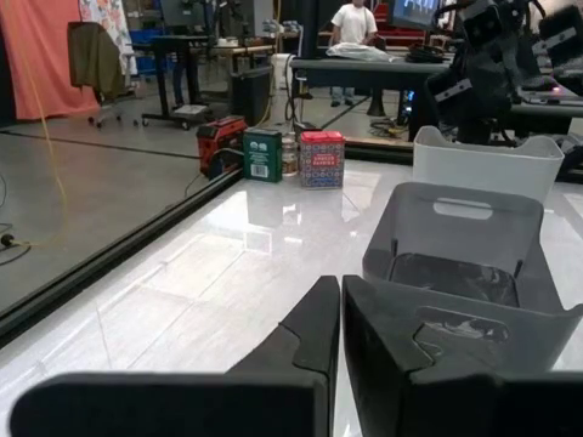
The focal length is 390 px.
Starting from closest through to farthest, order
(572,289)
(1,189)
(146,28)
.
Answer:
(572,289) < (1,189) < (146,28)

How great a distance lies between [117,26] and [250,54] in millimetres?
1231

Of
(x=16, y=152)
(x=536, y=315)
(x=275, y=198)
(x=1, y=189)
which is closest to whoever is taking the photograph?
(x=536, y=315)

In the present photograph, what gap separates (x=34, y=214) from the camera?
235.4cm

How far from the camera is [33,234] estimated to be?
2.121 metres

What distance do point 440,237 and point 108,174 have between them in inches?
116.56

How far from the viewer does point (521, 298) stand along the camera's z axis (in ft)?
1.132

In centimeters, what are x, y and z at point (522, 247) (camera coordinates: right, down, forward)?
(22.4, 2.8, 37.1)

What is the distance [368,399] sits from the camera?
76 millimetres

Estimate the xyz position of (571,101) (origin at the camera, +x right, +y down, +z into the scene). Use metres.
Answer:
(0.734, -0.307, 1.000)

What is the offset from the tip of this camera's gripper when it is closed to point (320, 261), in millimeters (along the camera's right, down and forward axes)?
(18, 27, 319)

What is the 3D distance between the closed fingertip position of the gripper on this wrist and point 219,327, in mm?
253

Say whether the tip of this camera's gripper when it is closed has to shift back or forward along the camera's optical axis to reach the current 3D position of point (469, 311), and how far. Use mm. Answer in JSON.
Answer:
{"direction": "forward", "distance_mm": 128}

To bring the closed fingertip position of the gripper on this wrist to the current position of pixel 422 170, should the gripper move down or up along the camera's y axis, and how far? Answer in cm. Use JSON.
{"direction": "up", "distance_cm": 8.8}

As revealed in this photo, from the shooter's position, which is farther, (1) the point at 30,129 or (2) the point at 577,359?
(1) the point at 30,129

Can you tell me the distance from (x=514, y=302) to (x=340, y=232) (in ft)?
0.678

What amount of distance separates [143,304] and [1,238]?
2.185m

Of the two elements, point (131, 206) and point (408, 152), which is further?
point (131, 206)

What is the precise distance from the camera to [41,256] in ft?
6.330

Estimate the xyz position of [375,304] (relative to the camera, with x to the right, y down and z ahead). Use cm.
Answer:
(1.8, 1.9, 8.5)

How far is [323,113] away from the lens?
335.6 centimetres

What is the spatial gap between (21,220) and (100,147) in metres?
1.429

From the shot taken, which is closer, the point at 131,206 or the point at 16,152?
the point at 131,206

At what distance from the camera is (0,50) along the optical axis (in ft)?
10.883

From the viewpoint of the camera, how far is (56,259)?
75.30 inches

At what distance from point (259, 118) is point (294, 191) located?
10.259ft

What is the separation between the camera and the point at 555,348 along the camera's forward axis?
0.799 ft
